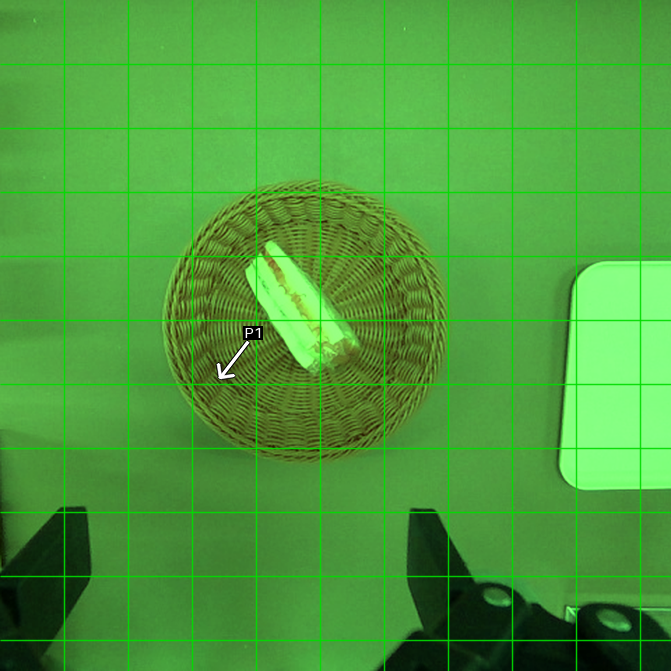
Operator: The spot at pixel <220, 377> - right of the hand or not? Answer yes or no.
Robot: No.
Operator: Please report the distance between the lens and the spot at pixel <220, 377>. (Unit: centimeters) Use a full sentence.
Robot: The distance between the camera and the spot at pixel <220, 377> comes out to 60.6 cm.
